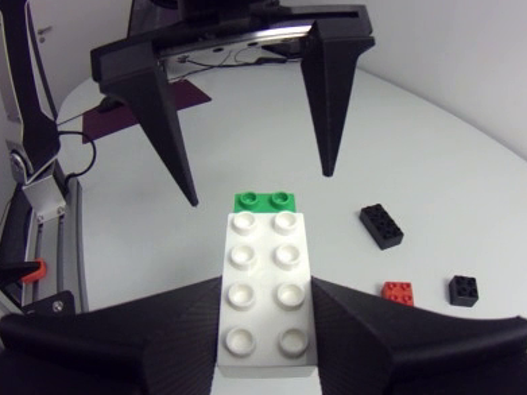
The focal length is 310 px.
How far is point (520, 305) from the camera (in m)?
0.281
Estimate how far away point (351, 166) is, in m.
0.510
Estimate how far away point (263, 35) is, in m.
0.150
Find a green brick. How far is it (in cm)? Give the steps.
Pixel: (251, 201)
Endpoints: (235, 202), (294, 202)
Span in the image = 294 - 235 = 59 px
True span ~ 2.9 cm
Distance = focal length * true span / span in the image = 310 * 2.9 / 59 = 15.2 cm
